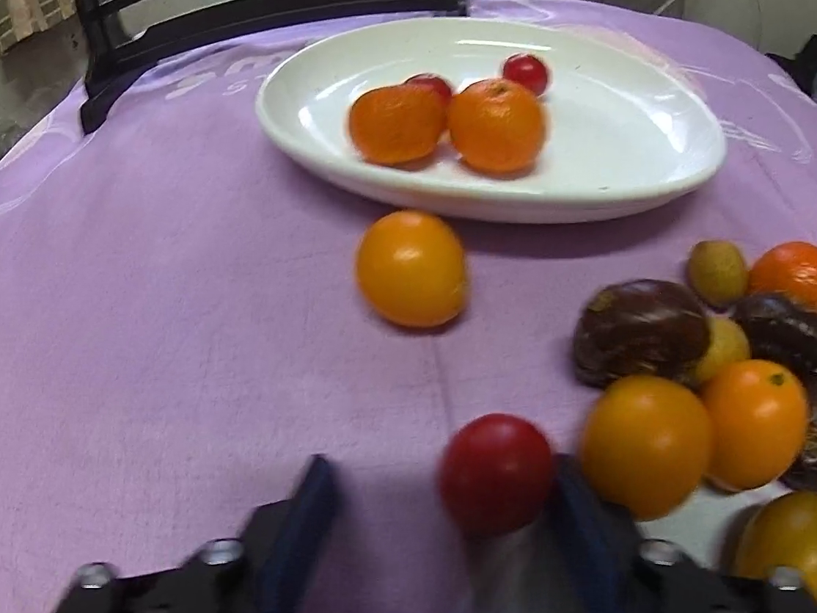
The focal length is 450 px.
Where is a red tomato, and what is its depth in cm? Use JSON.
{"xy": [496, 468], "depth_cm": 9.9}
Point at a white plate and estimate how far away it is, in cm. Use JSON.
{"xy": [635, 140], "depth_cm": 22.0}
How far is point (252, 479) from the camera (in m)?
0.121
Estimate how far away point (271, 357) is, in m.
0.144
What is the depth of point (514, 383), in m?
0.139
